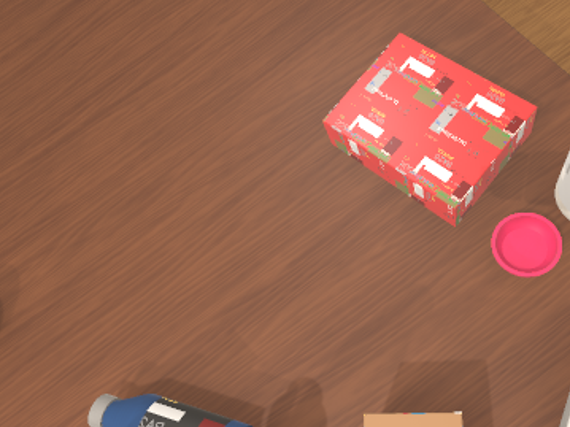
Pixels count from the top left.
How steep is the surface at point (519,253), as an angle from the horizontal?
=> about 0°
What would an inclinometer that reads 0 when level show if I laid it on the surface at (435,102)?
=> about 0°
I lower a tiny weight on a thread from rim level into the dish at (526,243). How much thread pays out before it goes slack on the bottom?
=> about 13 mm
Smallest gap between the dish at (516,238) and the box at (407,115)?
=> about 32 mm
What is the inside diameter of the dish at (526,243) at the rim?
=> about 52 mm
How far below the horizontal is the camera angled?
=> about 63°
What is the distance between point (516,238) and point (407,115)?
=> about 150 mm
